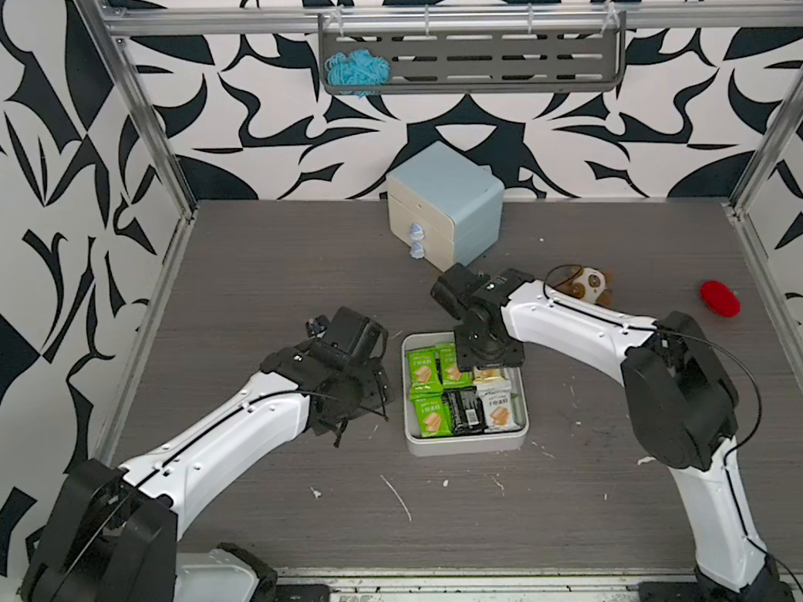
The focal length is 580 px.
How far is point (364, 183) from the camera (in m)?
1.227
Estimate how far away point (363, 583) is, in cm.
78.5
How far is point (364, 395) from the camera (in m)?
0.779
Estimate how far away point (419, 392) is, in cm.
92.6
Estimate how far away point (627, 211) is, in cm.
124.5
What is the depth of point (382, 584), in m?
0.786
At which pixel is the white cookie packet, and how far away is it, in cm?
(494, 398), 91.5 cm
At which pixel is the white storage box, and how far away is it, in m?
(417, 444), 0.857 m
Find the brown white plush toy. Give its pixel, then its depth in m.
(591, 284), 1.050 m
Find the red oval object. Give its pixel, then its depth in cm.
(723, 299), 107.2 cm
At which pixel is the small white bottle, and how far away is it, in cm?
(418, 232), 106.2 cm
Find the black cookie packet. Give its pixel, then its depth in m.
(464, 407), 0.904 m
